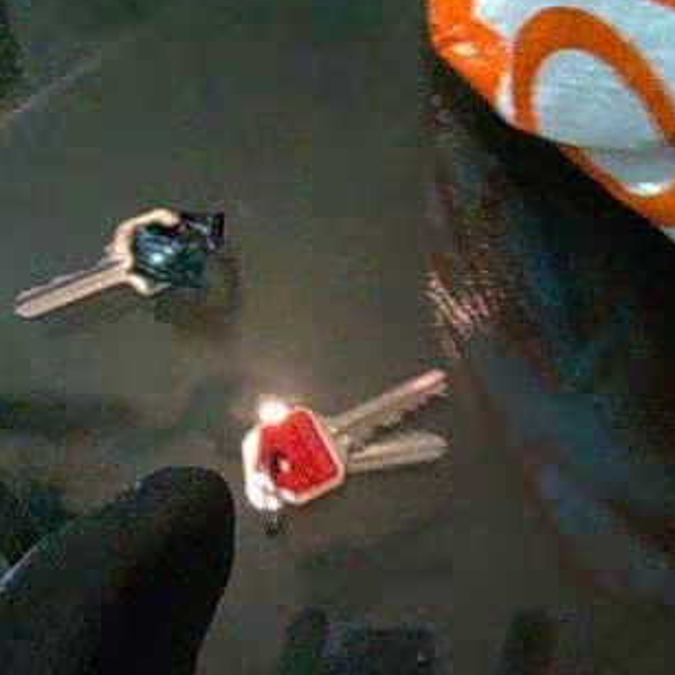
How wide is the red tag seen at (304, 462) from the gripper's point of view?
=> 0.014 m wide.
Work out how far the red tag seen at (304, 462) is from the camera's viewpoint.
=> 0.187 m.
